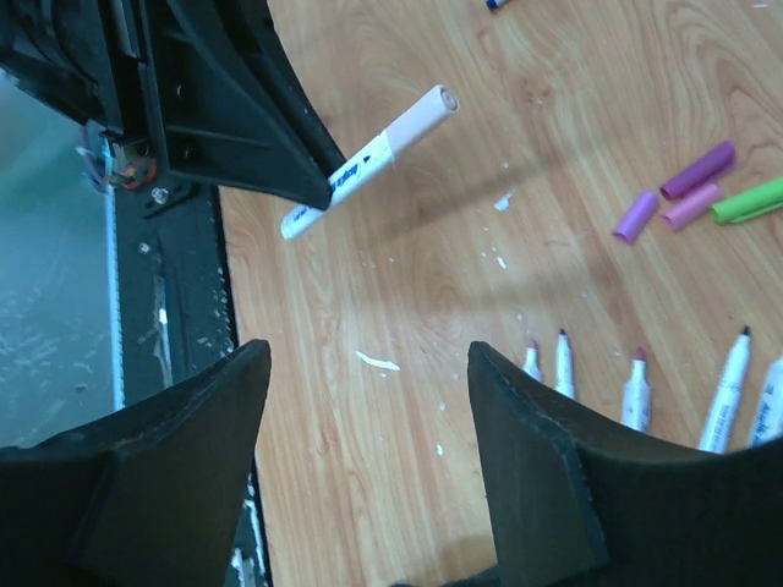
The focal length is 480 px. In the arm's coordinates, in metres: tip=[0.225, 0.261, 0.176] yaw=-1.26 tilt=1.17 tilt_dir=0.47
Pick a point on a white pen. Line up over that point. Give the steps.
White pen: at (724, 406)
Spot straight below the gripper: (470, 389)
Error right in the image ≈ 0.132 m
Error up in the image ≈ -0.013 m
Image right, in the arm's axes = (cos(yaw), sin(yaw)) = (cos(-1.26), sin(-1.26)) = (0.306, -0.952)
Image up, in the arm's axes = (-sin(yaw), cos(yaw)) = (0.952, 0.306)
Move = error right × image right + error up × image up = 0.132 × (0.306, -0.952) + (-0.013) × (0.952, 0.306) = (0.028, -0.130) m
New position = tip + move = (0.225, 0.261) + (0.028, -0.130) = (0.253, 0.131) m
Length of the move = √(0.028² + (-0.130)²) = 0.133 m
Lined up already (within 0.02 m)? 0.133 ≥ 0.02, so no
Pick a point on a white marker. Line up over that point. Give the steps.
White marker: at (438, 104)
Spot straight below the gripper: (470, 389)
Error right in the image ≈ 0.023 m (measured parallel to the ground, though from here the point appears left of the landing spot)
Error up in the image ≈ 0.089 m
Image right, in the arm's axes = (cos(yaw), sin(yaw)) = (cos(-1.26), sin(-1.26)) = (0.306, -0.952)
Image up, in the arm's axes = (-sin(yaw), cos(yaw)) = (0.952, 0.306)
Move = error right × image right + error up × image up = 0.023 × (0.306, -0.952) + 0.089 × (0.952, 0.306) = (0.092, 0.005) m
New position = tip + move = (0.225, 0.261) + (0.092, 0.005) = (0.317, 0.266) m
Length of the move = √(0.092² + 0.005²) = 0.092 m
Lined up already (within 0.02 m)? 0.092 ≥ 0.02, so no
